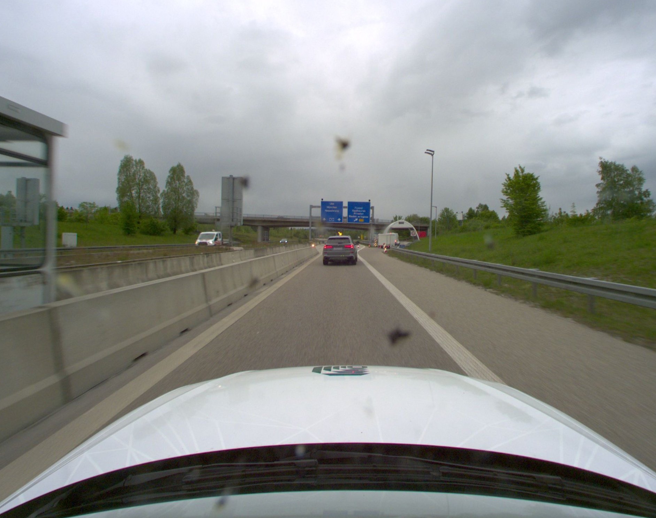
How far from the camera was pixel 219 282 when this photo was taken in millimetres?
7600

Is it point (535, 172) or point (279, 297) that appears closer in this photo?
point (279, 297)

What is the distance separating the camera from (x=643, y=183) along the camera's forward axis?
4477cm

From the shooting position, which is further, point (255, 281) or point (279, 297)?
point (255, 281)

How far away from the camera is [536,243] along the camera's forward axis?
65.9 feet

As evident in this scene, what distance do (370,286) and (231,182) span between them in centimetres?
1512

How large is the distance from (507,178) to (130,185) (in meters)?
58.9

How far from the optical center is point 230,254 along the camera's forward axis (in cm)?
2013

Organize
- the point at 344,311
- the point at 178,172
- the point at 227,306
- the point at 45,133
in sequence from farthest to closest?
the point at 178,172
the point at 227,306
the point at 344,311
the point at 45,133

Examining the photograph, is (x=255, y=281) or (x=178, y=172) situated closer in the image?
(x=255, y=281)

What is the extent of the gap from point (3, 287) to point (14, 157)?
1248 mm

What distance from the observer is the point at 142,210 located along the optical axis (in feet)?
199

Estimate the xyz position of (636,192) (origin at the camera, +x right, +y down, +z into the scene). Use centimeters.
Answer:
(4225, -897, 4494)

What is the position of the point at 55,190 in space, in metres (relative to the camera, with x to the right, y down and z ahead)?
(-2.99, -0.75, 3.74)

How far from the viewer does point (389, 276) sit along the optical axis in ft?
45.0

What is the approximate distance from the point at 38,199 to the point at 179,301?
85.3ft

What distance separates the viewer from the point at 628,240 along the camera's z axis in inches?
565

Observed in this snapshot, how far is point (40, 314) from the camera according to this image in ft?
10.4

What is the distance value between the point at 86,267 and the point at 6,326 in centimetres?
741

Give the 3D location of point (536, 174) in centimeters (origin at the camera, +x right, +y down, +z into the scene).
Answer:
(1679, -676, 2658)

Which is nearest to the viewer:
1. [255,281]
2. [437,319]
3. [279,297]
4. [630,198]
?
[437,319]

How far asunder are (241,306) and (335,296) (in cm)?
254

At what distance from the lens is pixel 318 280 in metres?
12.7
